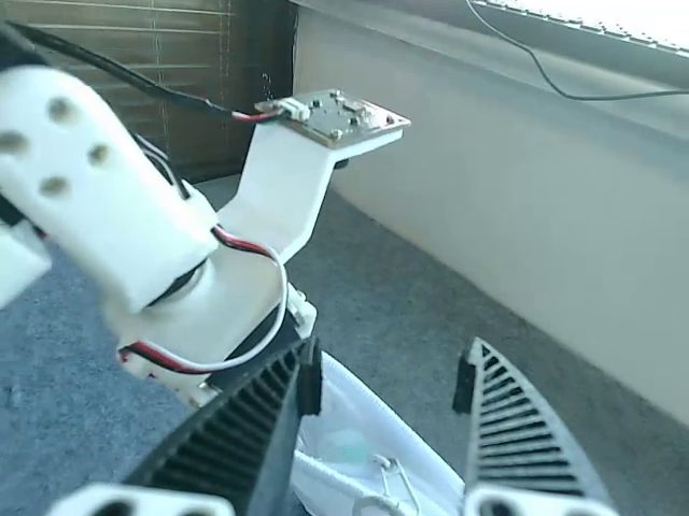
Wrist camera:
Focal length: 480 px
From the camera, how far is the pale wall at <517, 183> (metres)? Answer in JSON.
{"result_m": 0.488}
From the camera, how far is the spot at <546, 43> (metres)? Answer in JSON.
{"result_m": 0.393}
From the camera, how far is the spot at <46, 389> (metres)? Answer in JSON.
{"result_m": 0.388}
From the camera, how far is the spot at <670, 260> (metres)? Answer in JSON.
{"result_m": 0.409}
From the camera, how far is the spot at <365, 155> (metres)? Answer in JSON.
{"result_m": 0.635}
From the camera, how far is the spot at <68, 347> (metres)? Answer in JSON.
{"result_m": 0.423}
